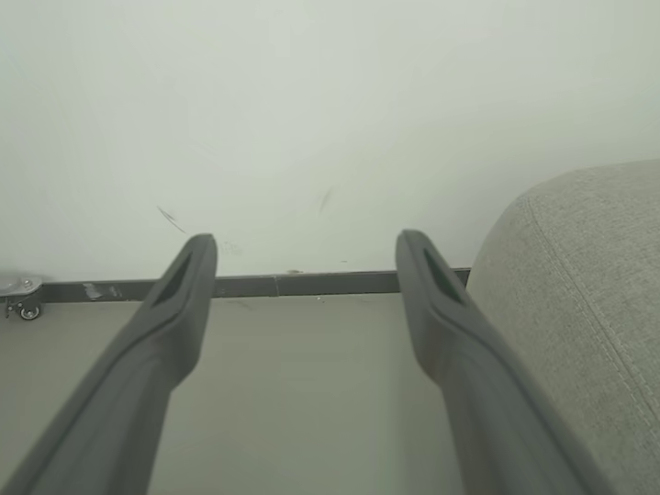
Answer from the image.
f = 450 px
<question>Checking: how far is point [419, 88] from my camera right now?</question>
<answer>63.0 cm</answer>
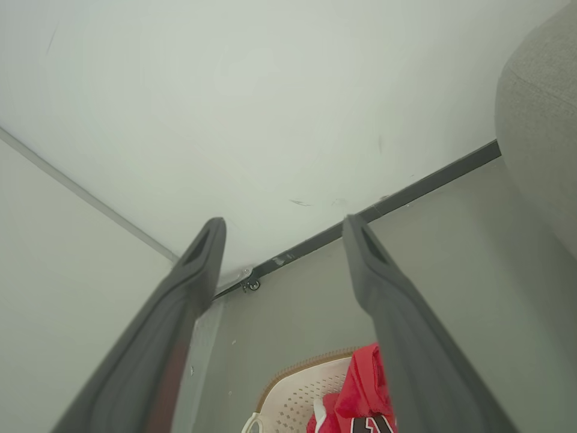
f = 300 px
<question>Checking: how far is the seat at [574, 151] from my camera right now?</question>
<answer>28.3 cm</answer>
